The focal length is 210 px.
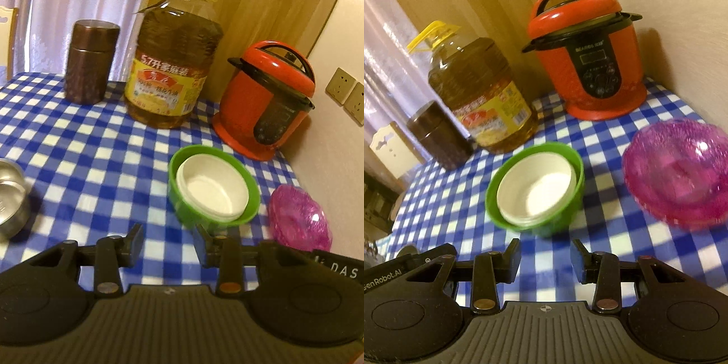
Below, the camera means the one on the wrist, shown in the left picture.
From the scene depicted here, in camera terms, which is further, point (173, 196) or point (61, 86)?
point (61, 86)

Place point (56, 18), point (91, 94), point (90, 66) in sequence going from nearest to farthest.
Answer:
point (90, 66) → point (91, 94) → point (56, 18)

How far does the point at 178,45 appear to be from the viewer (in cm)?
31.6

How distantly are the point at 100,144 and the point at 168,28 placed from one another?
25.3cm

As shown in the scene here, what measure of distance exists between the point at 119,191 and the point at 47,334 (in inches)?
11.62

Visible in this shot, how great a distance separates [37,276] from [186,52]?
1.271 feet

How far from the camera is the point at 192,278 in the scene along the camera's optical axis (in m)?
0.27

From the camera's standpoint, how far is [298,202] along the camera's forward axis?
416 mm

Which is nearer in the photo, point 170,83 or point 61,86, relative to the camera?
point 170,83

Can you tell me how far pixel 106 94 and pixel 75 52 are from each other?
0.523 ft

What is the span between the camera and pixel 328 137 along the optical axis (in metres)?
0.45

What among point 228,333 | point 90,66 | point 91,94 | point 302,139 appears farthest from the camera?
point 302,139

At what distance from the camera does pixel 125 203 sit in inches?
12.25

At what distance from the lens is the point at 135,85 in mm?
392

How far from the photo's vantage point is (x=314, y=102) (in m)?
0.49

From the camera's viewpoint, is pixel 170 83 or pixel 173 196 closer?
pixel 173 196

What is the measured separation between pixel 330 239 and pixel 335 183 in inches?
5.85

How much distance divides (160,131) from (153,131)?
0.02 m

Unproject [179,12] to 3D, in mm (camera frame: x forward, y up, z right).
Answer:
(274, 293, 1)

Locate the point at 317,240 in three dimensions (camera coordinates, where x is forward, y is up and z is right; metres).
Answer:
(0.367, -0.126, 0.293)

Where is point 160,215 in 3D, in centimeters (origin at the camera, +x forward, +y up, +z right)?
(32.1, -5.1, -3.3)

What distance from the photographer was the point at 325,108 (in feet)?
1.48

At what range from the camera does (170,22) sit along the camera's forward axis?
11.19 inches
